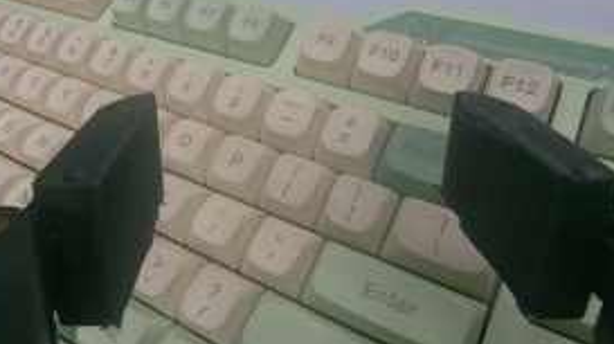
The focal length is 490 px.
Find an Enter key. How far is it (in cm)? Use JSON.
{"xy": [390, 297], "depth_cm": 11.5}
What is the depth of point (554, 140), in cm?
7.5
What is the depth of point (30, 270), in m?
0.060
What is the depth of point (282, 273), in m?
0.124
